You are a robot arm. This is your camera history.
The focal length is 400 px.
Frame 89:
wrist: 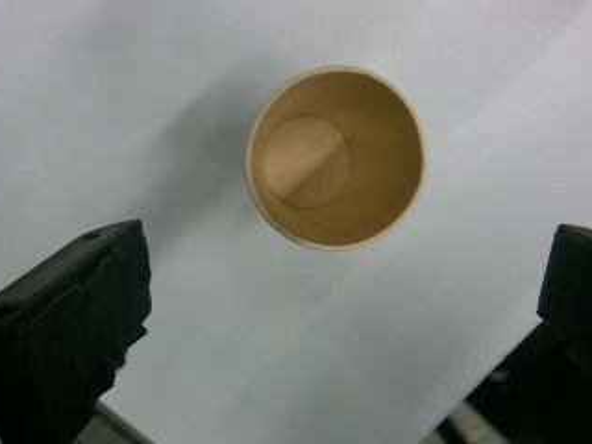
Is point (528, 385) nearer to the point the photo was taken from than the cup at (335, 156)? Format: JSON {"result": false}
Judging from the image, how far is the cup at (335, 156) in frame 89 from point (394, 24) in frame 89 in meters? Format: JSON {"result_m": 0.085}
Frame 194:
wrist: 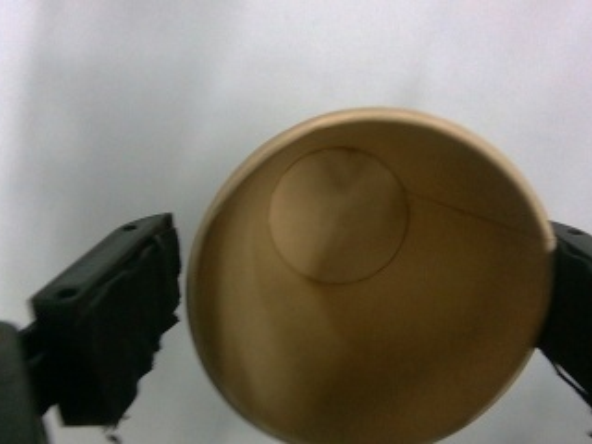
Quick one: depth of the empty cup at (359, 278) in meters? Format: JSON {"result_m": 0.156}
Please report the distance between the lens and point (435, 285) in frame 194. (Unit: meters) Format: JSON {"result_m": 0.107}
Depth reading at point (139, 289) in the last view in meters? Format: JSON {"result_m": 0.076}
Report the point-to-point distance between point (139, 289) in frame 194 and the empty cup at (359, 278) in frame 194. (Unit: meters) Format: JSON {"result_m": 0.097}
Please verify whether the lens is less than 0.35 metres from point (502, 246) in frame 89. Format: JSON {"result": true}
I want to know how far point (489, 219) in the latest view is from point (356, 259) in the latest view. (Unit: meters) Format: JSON {"result_m": 0.075}
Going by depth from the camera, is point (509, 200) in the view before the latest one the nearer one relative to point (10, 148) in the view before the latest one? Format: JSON {"result": false}
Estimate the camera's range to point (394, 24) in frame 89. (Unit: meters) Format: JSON {"result_m": 0.233}
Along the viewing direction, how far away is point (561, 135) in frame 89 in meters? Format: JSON {"result_m": 0.259}
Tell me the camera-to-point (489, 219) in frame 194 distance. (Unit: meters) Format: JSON {"result_m": 0.086}
